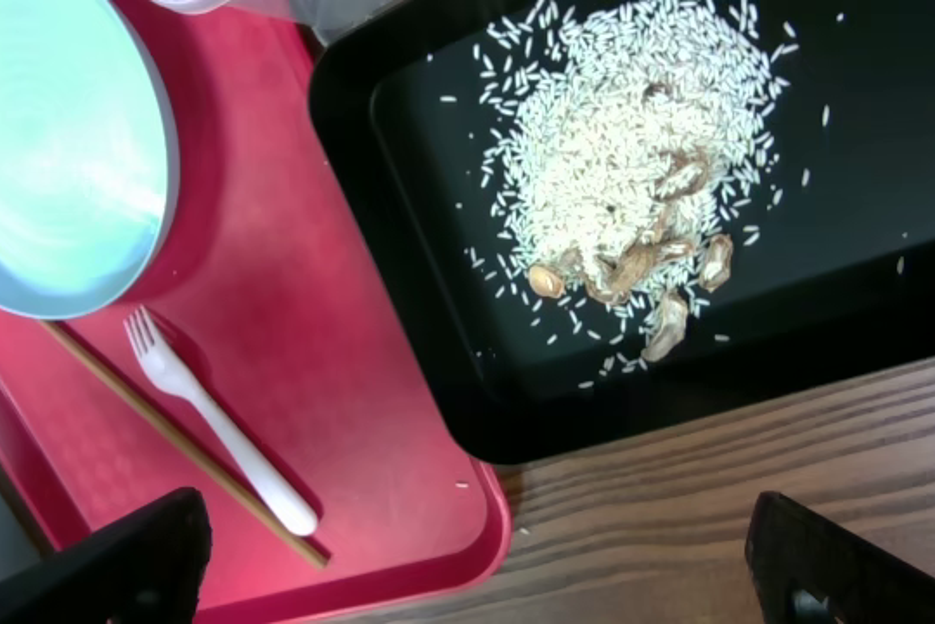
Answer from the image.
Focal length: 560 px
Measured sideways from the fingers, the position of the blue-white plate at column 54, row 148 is 22.0 cm left.
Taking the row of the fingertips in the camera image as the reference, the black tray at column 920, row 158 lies above it.
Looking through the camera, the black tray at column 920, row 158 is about 21.4 cm away.
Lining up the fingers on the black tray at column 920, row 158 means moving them 17.0 cm right and 3.6 cm up.
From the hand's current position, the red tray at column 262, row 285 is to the left.
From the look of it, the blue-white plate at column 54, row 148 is 28.7 cm from the camera.
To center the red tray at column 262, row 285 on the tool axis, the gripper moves 11.2 cm left and 3.6 cm down.
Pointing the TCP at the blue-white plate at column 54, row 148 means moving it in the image up.
